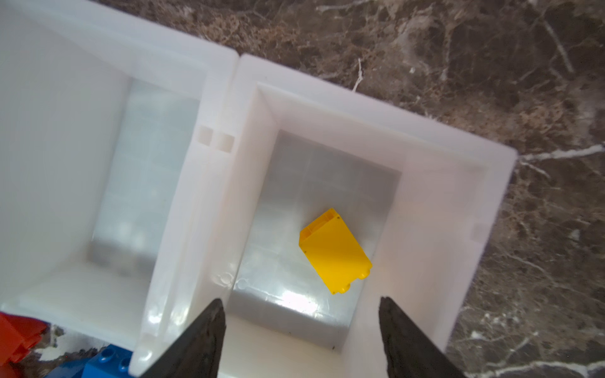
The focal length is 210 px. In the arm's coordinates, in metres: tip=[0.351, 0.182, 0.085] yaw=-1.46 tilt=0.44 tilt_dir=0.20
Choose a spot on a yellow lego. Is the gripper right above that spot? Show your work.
Yellow lego: at (335, 254)
Going straight down, the gripper lands at: (302, 254)
Gap right in the picture ≈ 0.021 m
Gap up in the picture ≈ 0.011 m
Picture right, in the arm's axes = (cos(yaw), sin(yaw)) = (cos(-1.46), sin(-1.46)) = (0.111, -0.994)
Picture up, in the arm's axes = (-sin(yaw), cos(yaw)) = (0.994, 0.111)
Move = gap right × picture right + gap up × picture up = 0.021 × (0.111, -0.994) + 0.011 × (0.994, 0.111) = (0.013, -0.020) m
Target = tip + move = (0.351, 0.182) + (0.013, -0.020) = (0.364, 0.162) m
Length of the move = √(0.013² + (-0.020)²) = 0.024 m
Lined up (within 0.02 m)? 0.024 ≥ 0.02, so no
